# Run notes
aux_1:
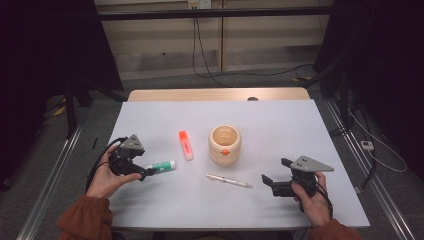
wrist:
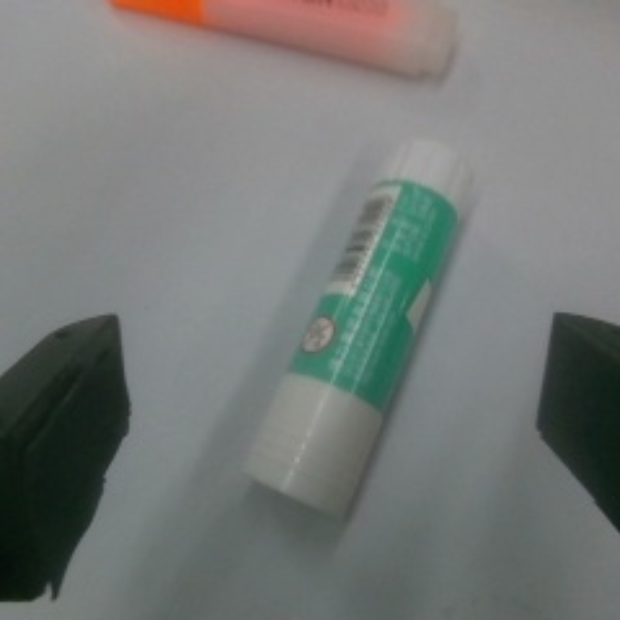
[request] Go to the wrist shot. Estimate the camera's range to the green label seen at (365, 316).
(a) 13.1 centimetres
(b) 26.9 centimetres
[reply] (a) 13.1 centimetres
